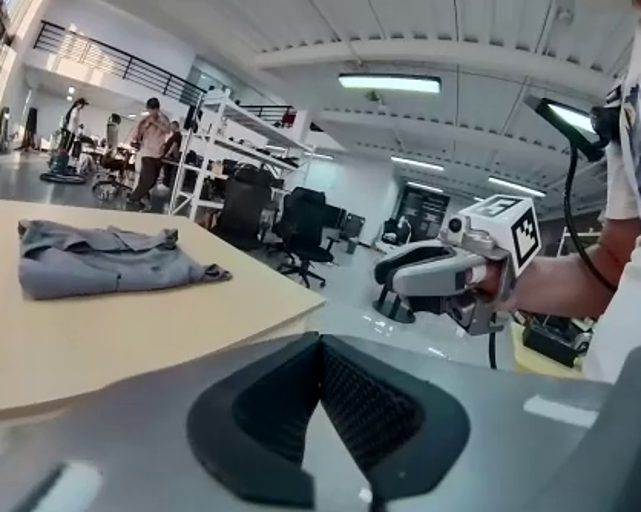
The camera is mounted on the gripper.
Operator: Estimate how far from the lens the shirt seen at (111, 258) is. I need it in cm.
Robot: It's roughly 48.2 centimeters from the lens.
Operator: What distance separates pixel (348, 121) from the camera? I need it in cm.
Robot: That's 396.5 centimeters.
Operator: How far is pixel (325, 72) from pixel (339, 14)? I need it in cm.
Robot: Around 120.0 centimeters, point to point.
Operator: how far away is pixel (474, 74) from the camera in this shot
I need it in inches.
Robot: About 68.9 inches.
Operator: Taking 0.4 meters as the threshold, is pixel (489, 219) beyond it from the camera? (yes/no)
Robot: No.
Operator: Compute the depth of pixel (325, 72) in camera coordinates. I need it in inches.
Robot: 105.5 inches or so.
